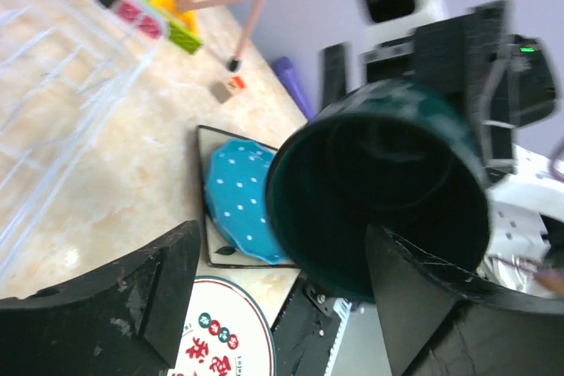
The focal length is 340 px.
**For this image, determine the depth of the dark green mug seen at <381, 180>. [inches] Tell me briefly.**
That's 7.5 in.

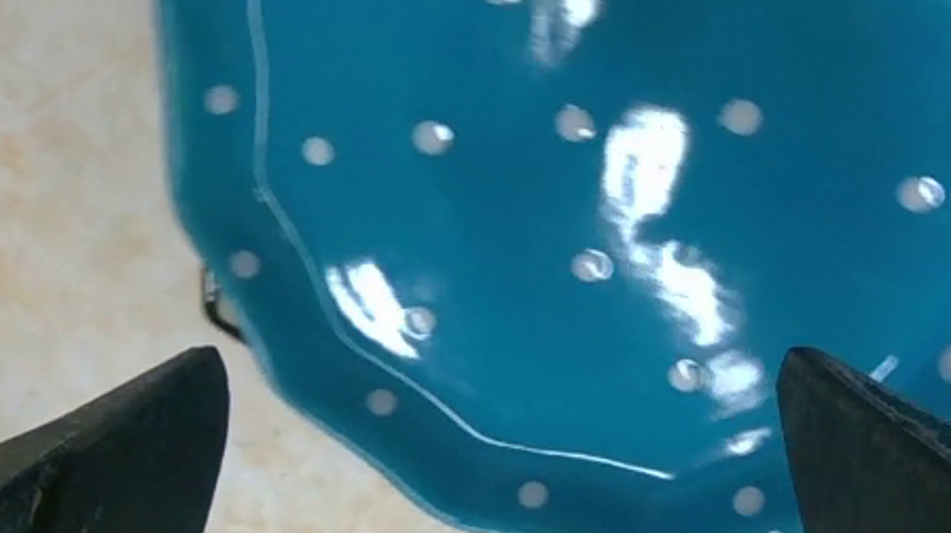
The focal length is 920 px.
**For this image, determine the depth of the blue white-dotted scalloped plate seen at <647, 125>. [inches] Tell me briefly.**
That's 7.6 in.

